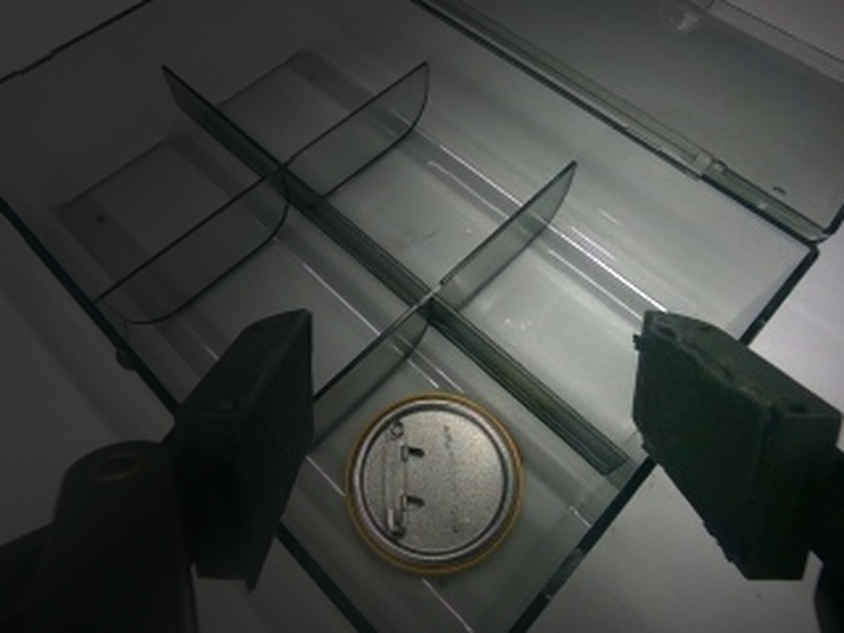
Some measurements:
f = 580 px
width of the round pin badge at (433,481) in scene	0.043 metres
